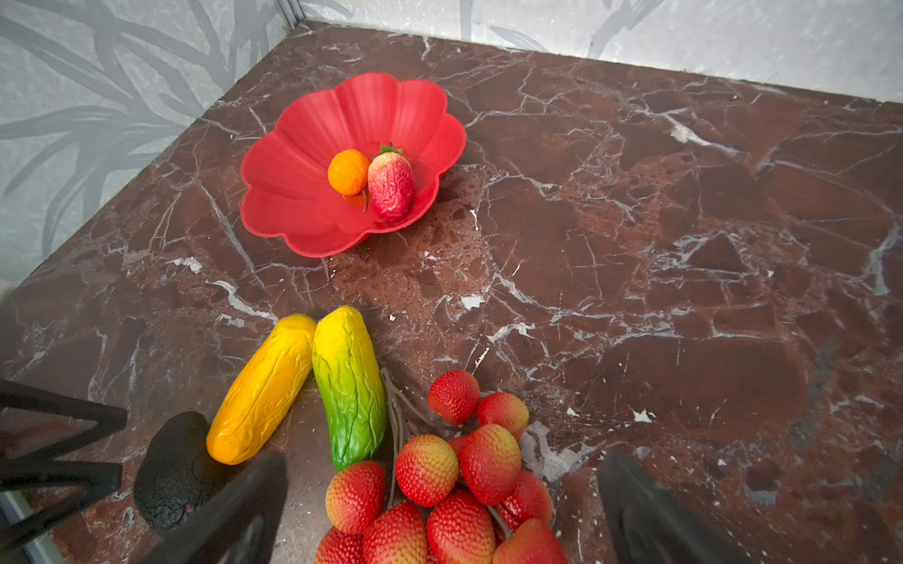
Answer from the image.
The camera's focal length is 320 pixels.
- How far must I translate sideways so my jaws align with the little orange? Report lengths in m. A rough figure will do. Answer in a sentence.
- Lining my fingers up with the little orange takes a sideways move of 0.09 m left.
- Please report the up or down distance, in the wrist camera image, between the gripper's pointing line and the little orange. Report lengths in m. A rough figure will do. Answer in a sentence.
- Relative to where the jaws point in the wrist view, the little orange is 0.04 m up.
- gripper pushed 0.7 m where it points... still short of the little orange? (yes/no)
- No.
